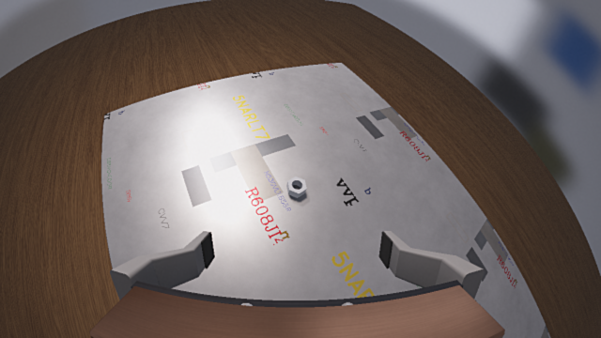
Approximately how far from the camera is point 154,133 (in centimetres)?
35.5

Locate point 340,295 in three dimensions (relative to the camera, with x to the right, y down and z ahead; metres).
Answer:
(0.051, 0.161, 0.262)

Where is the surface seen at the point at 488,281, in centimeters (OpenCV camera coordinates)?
(35.3, 21.1, 29.7)

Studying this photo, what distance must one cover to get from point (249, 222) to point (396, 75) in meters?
2.74

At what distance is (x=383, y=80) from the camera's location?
227.4cm

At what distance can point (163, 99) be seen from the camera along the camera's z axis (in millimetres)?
409

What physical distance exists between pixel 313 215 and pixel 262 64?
78.59 inches

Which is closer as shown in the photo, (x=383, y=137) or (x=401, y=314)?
(x=401, y=314)

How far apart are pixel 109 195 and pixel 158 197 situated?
0.09m

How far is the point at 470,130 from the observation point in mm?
2132

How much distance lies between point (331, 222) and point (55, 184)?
1.73 metres

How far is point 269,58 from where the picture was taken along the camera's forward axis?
2.08 meters

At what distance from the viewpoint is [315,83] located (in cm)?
53.3

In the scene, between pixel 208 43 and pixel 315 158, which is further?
pixel 208 43

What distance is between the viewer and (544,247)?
1338 mm

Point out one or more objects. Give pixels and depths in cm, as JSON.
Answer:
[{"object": "nut", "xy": [299, 184], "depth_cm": 34.6}]

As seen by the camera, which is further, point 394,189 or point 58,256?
point 58,256

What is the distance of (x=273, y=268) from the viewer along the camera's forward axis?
10.60 inches
